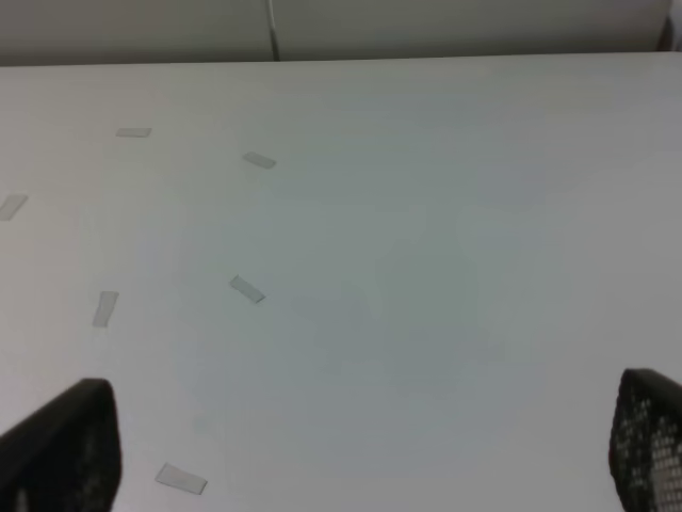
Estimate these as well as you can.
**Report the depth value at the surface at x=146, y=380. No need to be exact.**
0.38 m

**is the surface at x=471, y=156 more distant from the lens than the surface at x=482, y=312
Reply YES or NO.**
YES

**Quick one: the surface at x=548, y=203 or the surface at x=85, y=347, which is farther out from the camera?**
the surface at x=548, y=203

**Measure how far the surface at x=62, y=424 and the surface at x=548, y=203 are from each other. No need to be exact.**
0.43 m

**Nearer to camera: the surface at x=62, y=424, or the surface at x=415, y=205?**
the surface at x=62, y=424

